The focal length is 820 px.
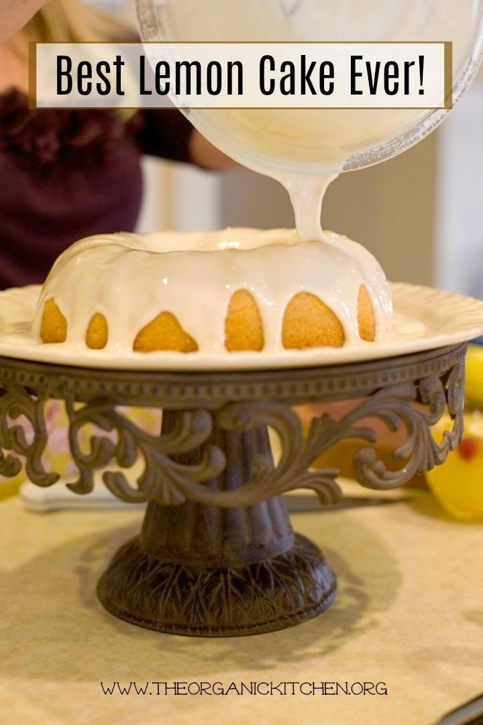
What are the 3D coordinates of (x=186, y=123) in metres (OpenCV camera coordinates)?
(-0.09, -0.40, 1.36)

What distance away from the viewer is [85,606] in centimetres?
74

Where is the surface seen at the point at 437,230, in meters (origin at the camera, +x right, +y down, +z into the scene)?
(0.45, -0.31, 1.89)

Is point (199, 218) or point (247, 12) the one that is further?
point (199, 218)

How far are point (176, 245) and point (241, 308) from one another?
225 mm

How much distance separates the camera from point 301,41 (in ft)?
2.00

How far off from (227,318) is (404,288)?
0.32 m

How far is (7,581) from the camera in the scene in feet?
2.59

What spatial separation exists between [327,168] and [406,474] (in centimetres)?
25

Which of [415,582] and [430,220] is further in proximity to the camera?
[430,220]

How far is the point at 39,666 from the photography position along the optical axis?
2.11ft

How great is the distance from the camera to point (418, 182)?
6.19 ft

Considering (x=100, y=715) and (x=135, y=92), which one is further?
(x=135, y=92)

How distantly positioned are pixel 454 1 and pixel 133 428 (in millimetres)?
396

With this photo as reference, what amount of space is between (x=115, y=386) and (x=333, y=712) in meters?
0.28

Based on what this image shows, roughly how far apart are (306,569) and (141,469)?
37 cm

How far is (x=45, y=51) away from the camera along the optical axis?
3.91 feet

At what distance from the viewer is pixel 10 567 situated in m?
0.82

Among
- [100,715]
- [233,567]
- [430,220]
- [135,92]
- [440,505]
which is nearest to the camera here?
[100,715]

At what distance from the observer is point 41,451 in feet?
2.04

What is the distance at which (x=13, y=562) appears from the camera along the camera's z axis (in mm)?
832

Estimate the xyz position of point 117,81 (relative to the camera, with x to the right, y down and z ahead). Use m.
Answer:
(-0.19, -0.43, 1.26)

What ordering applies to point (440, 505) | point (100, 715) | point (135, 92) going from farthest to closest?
point (135, 92)
point (440, 505)
point (100, 715)
